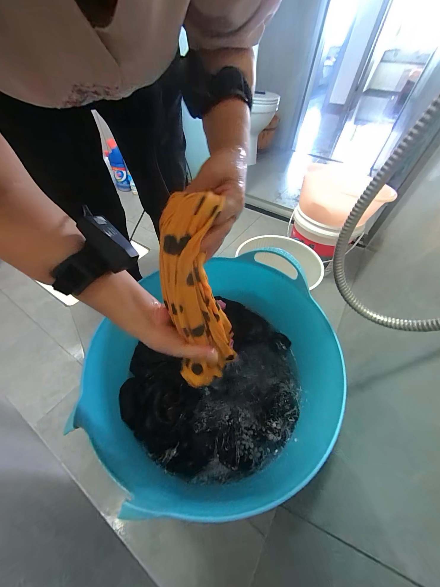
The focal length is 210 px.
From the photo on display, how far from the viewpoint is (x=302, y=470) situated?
0.864 feet

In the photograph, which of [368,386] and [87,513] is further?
[87,513]

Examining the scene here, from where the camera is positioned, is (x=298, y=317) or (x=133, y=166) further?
(x=133, y=166)

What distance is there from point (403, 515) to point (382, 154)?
2.31m

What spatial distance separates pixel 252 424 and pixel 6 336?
894 mm

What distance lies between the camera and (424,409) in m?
0.23

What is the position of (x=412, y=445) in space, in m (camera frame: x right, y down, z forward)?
(0.206, 0.163, 0.220)

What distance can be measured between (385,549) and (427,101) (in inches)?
92.81

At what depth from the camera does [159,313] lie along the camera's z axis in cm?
29.2

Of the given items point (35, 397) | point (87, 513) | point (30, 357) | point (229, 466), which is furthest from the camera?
point (30, 357)

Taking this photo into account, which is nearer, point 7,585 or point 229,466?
point 7,585

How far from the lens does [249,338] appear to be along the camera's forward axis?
510 mm

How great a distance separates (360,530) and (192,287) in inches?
12.81

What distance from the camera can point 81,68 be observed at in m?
0.19

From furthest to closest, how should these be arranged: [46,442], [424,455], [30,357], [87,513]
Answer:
[30,357], [46,442], [87,513], [424,455]

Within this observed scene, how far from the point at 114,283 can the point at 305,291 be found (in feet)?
1.11

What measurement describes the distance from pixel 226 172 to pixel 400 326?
0.28m

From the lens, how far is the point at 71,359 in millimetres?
680

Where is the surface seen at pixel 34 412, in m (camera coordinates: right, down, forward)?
(-0.507, 0.324, 0.564)

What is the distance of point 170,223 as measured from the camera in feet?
0.66

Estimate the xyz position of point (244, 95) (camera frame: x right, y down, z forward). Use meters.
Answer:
(0.032, -0.258, 0.269)

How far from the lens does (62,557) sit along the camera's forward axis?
296 millimetres

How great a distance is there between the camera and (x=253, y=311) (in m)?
0.56
